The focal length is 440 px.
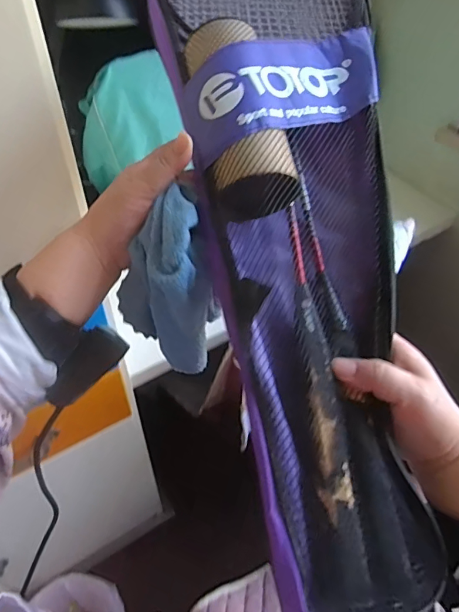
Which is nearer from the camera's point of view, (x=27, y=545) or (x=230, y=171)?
(x=230, y=171)

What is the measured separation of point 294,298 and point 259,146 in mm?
115

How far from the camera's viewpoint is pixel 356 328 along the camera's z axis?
334 millimetres

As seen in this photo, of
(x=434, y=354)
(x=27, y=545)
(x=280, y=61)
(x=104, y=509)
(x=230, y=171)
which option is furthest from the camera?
(x=434, y=354)

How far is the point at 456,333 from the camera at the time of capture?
1174 millimetres

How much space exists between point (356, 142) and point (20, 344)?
0.296m

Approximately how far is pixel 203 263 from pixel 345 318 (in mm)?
112

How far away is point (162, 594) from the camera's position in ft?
4.313

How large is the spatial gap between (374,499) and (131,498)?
0.975 metres

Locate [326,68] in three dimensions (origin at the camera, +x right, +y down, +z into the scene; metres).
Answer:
(0.081, -0.202, 0.366)

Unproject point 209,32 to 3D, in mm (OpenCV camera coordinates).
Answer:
(-16, -224, 340)

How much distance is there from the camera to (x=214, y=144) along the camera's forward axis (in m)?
0.314

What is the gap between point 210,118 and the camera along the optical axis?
319 millimetres

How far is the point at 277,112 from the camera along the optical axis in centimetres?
32.0

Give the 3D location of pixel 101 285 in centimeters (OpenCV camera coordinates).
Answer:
(-10.2, -1.7, 34.2)

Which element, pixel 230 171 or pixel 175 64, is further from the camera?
pixel 175 64

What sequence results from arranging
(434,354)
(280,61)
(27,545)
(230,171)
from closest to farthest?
(230,171)
(280,61)
(27,545)
(434,354)

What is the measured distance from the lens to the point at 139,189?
1.033 ft

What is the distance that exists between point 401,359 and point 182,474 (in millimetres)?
1194

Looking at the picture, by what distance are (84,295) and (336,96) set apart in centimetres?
26.2

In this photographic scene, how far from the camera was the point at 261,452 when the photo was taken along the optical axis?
0.284 meters

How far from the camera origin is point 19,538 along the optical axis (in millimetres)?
963

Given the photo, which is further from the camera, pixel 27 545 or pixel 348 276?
pixel 27 545
